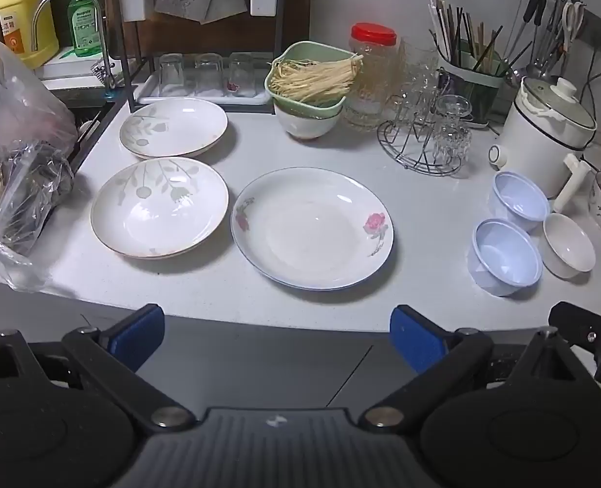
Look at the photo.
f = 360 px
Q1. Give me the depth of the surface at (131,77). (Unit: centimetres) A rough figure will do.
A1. 60 cm.

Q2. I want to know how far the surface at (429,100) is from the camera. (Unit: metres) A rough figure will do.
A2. 0.61 m.

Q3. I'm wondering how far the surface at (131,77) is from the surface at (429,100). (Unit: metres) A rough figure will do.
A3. 0.57 m.

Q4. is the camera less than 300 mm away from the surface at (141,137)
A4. No.

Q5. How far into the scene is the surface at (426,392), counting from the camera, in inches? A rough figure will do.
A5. 3 in.

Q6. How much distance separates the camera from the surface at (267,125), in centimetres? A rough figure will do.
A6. 65 cm.

